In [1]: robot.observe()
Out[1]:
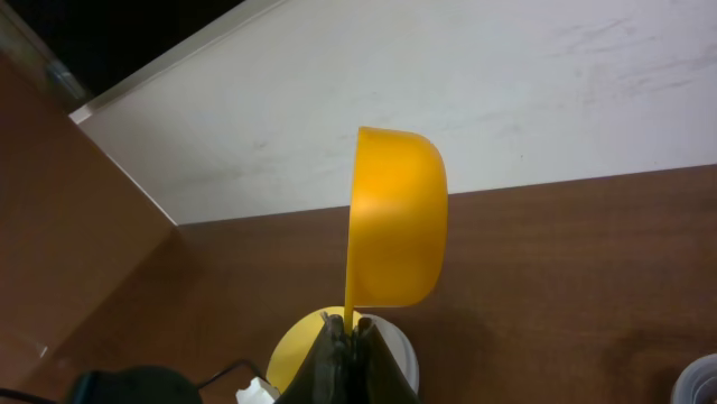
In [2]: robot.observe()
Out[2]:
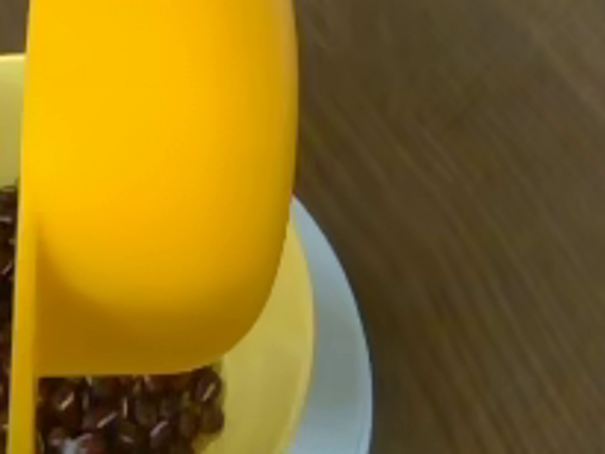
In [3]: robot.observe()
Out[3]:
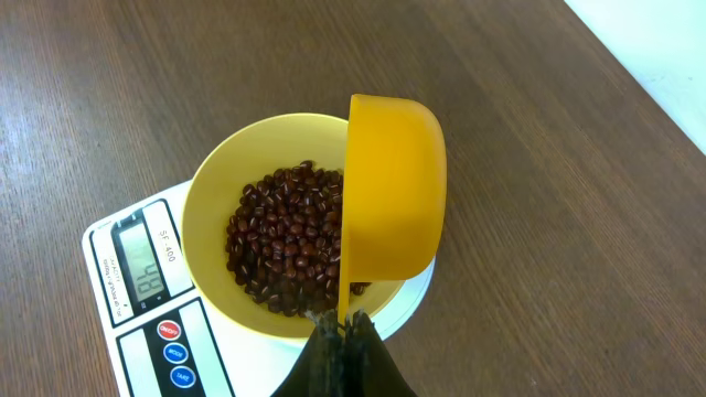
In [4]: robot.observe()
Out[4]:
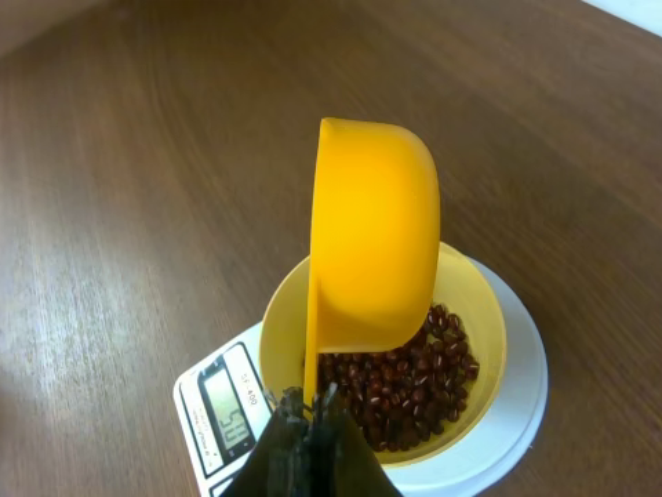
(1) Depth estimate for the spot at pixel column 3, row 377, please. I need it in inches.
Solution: 14.5in
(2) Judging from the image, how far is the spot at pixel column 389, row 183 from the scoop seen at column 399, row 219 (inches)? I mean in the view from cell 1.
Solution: 0.4in
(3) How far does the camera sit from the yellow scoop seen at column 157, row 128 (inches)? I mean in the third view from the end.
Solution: 3.9in
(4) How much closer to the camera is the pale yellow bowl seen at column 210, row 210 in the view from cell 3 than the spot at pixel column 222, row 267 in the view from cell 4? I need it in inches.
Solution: 7.1in
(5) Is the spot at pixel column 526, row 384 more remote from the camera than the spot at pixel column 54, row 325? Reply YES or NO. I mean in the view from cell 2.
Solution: YES
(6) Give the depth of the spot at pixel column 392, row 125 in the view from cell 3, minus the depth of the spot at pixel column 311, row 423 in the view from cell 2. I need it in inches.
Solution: -5.2in
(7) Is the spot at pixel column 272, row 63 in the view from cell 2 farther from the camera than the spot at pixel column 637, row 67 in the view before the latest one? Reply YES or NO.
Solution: NO
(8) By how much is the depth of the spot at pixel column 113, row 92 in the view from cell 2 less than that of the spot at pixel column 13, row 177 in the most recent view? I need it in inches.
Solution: 17.1in
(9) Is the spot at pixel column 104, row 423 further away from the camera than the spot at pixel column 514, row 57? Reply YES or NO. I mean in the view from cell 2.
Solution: NO
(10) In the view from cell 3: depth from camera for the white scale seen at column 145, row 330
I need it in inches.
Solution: 8.5in
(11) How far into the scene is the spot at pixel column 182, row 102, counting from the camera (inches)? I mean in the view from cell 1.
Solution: 28.1in
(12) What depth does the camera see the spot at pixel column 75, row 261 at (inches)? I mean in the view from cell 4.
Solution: 16.6in
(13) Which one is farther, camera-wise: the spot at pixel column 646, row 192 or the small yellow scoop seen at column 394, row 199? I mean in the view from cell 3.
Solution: The spot at pixel column 646, row 192
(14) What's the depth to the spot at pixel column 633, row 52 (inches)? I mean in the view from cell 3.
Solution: 13.1in
